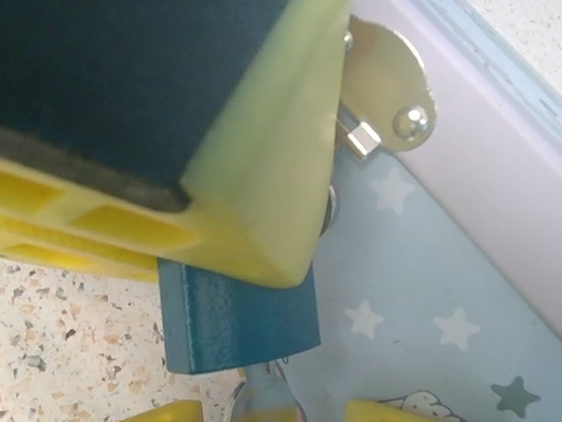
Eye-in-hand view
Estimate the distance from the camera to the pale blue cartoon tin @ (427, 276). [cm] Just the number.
8.3

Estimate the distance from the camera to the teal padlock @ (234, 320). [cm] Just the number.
6.1

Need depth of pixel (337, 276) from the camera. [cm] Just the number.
8.9

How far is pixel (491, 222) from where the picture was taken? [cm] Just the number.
7.4

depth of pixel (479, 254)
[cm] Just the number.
7.9

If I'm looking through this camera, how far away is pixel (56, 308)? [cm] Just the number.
14.5

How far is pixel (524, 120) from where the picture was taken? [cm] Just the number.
6.8

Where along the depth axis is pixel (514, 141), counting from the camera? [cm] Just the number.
6.9

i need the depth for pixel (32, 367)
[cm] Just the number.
13.4

